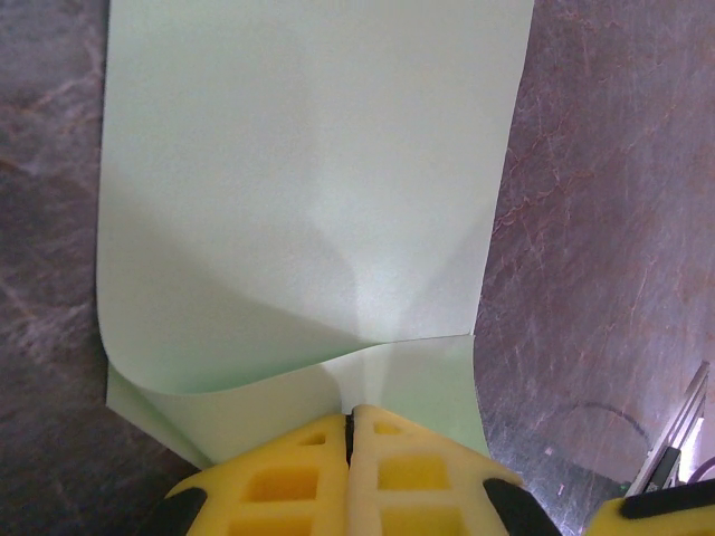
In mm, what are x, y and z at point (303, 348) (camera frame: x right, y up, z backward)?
(-9, -15, -85)

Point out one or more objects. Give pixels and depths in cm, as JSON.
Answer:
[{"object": "creased pale green paper sheet", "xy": [303, 168], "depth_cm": 7.9}]

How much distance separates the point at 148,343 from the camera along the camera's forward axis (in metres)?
0.064

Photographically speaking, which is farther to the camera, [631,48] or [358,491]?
[631,48]

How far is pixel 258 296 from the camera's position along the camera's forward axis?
0.251 feet

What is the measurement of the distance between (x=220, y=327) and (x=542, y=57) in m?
0.131

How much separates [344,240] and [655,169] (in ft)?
0.817

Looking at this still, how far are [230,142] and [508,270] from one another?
0.102 meters

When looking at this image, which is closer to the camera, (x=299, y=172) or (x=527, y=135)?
(x=299, y=172)

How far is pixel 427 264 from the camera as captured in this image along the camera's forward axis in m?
0.110

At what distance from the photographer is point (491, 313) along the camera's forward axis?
136mm

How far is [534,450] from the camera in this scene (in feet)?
0.579

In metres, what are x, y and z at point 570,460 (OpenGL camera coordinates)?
(0.106, -0.093, -0.211)

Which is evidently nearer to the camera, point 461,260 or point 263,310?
point 263,310

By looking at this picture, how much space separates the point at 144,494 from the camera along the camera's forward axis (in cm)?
6.7

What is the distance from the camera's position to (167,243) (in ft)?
0.211

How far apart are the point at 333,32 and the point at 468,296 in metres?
0.077

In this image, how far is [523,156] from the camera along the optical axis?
13.8 cm
